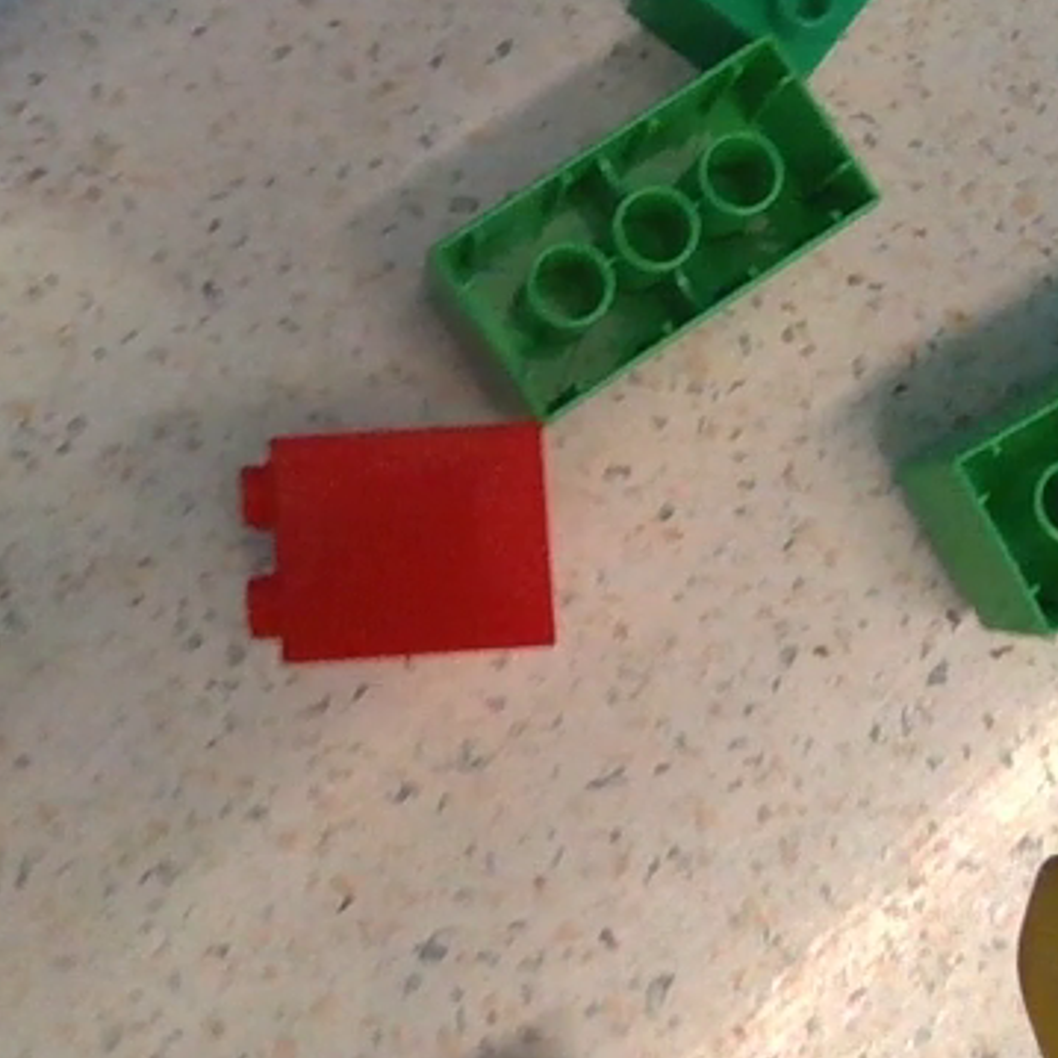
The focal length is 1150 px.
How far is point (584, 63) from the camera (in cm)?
19.6
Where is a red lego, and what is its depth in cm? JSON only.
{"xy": [402, 543], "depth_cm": 15.9}
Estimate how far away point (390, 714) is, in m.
0.19
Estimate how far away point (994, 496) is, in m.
0.19
